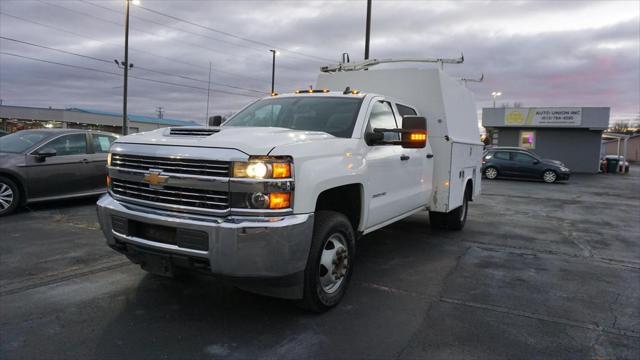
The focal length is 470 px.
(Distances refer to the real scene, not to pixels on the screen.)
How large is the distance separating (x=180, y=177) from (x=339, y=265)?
1615mm

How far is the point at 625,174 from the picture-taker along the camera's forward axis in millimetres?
30516

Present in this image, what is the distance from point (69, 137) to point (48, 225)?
2397 millimetres

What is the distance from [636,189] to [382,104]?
1911 cm

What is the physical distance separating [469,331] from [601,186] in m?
20.2

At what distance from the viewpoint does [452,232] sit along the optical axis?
8.00m

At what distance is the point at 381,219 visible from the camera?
5094mm

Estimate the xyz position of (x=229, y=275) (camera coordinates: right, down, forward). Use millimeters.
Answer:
(-648, 684, 3346)

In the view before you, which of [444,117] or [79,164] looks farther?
[79,164]

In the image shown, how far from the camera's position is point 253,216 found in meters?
3.33

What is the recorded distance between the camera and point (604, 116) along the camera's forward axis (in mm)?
28562

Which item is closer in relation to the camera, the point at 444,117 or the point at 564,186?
the point at 444,117

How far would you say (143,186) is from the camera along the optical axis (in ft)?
12.3

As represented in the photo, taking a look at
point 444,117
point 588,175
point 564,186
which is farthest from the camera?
point 588,175

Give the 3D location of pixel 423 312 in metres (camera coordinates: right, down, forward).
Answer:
(0.93, 1.19, 4.18)

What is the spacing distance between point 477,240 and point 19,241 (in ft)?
21.7

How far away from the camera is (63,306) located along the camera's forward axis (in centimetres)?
402

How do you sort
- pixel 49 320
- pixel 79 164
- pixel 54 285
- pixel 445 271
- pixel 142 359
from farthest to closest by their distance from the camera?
pixel 79 164, pixel 445 271, pixel 54 285, pixel 49 320, pixel 142 359

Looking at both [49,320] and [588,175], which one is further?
[588,175]

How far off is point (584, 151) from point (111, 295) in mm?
32689

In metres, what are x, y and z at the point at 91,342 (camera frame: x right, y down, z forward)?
(-1.64, 1.17, 3.36)

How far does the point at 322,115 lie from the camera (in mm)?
4977

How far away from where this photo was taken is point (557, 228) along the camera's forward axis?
8.96 m
